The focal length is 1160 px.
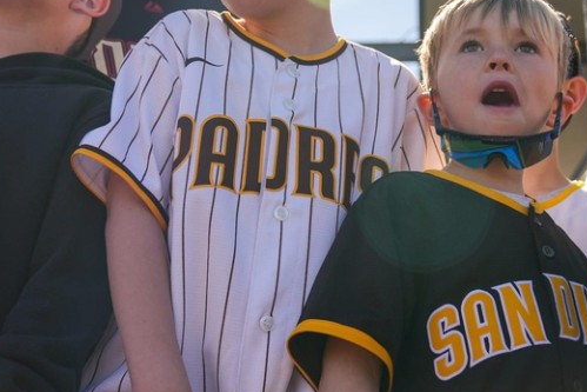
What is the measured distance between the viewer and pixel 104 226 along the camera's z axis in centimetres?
181

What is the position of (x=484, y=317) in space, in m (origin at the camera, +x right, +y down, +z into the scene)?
(0.26, 0.17, 1.58)

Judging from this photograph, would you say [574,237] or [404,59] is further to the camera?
[404,59]

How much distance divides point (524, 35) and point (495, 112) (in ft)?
0.47

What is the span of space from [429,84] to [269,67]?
10.7 inches

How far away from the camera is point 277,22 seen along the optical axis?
1942 mm

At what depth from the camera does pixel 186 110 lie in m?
1.75

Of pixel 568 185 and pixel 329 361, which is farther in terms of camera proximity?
pixel 568 185

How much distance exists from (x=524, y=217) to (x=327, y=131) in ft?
1.08

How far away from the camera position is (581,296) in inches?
65.3

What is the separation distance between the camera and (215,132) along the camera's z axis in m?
1.74

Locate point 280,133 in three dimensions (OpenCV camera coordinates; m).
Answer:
(-0.02, -0.09, 1.75)

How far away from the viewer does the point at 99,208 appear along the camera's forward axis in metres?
1.81

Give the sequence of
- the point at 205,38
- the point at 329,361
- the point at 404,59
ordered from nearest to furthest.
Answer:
the point at 329,361, the point at 205,38, the point at 404,59

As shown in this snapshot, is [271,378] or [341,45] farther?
[341,45]

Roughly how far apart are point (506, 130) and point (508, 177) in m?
0.09

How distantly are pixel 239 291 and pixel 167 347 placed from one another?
5.3 inches

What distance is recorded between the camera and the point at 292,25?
194cm

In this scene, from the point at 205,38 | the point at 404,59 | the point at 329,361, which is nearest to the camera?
the point at 329,361

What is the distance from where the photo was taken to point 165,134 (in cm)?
174

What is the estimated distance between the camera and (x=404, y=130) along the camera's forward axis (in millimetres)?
1913

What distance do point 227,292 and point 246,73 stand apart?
37 centimetres

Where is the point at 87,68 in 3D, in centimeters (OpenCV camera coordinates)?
(-35, -22, 203)
